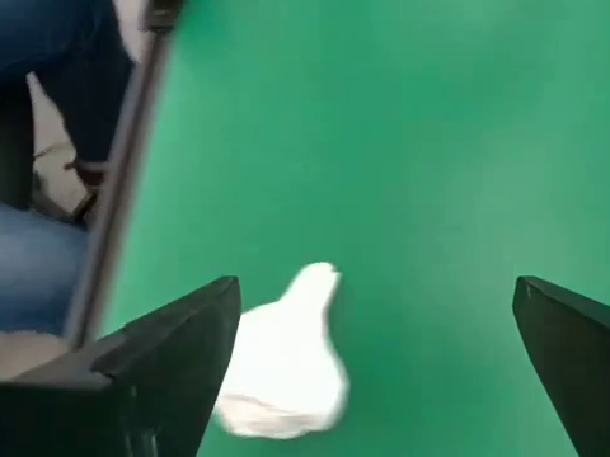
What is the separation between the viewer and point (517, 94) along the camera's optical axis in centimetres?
20.3

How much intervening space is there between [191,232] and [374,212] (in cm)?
9.2

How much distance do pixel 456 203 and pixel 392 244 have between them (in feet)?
0.120

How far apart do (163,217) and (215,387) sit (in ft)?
0.457

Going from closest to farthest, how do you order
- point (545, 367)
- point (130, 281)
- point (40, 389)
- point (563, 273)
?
point (40, 389)
point (545, 367)
point (563, 273)
point (130, 281)

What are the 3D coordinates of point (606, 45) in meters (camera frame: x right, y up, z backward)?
(0.156, 0.095, -0.201)

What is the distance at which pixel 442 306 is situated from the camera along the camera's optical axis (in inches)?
7.05

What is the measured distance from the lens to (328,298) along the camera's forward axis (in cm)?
18.5

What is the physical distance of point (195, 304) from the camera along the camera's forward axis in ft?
0.300

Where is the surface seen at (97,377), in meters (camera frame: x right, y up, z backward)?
(-0.030, -0.022, -0.063)

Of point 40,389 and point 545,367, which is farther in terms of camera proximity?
point 545,367

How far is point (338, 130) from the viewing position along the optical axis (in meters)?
0.214

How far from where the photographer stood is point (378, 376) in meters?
0.176

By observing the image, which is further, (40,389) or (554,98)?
(554,98)

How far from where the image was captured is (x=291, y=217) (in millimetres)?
205

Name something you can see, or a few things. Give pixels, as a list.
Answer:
- bulb (284, 362)

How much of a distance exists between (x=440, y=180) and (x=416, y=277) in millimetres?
49

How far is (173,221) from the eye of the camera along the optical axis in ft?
0.710
